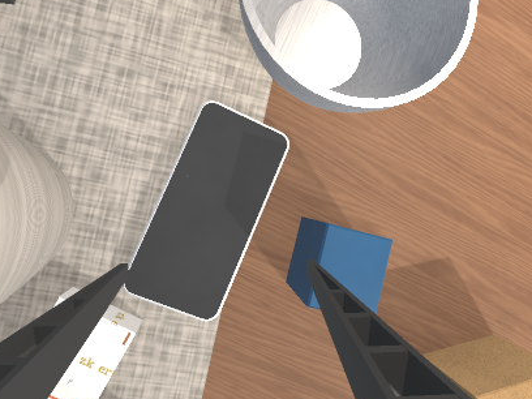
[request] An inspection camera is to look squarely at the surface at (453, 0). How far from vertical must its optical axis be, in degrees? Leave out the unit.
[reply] 81
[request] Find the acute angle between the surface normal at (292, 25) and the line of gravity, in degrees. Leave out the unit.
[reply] 0
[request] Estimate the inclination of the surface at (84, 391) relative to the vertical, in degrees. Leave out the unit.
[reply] 90
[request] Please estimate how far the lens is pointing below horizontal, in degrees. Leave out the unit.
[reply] 78
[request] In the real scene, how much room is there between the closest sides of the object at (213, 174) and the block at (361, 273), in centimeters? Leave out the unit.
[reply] 3
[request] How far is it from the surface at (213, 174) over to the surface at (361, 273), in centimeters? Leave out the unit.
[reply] 11
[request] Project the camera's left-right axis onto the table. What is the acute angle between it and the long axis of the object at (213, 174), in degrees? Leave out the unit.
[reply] 67
